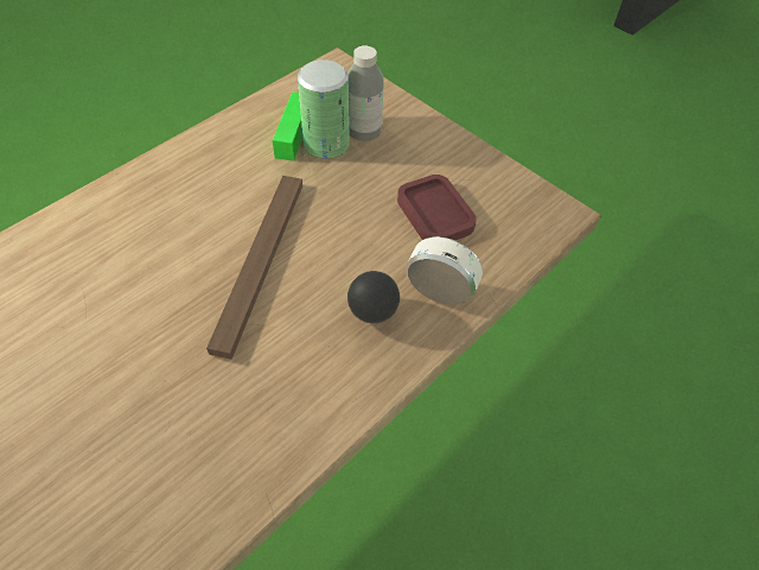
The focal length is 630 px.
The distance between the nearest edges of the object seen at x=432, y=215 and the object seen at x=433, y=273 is 4.7 cm.
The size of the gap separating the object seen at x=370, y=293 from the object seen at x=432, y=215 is 9.6 cm.
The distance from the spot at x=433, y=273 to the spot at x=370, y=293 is 7.8 cm.
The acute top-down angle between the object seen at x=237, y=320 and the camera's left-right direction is 78°.
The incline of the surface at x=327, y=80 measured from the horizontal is 1°.
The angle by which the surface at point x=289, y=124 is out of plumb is 90°.
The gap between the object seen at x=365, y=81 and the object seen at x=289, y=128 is 5.8 cm.
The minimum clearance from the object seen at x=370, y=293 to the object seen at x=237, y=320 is 11.1 cm.
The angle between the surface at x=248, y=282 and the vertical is 90°.
